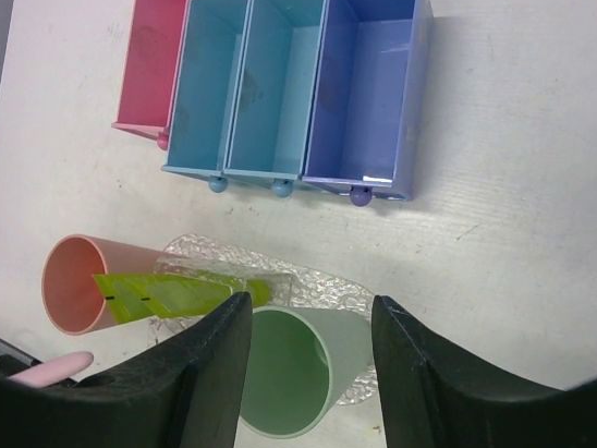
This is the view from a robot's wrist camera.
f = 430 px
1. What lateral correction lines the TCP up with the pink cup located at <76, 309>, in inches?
Left by 8.9 inches.
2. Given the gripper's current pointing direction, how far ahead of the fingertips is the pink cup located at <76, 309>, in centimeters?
13.6 centimeters.
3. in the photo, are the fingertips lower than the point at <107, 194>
Yes.
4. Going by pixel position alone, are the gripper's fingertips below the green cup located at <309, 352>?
No.
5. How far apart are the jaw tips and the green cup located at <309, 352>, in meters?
0.255 meters.
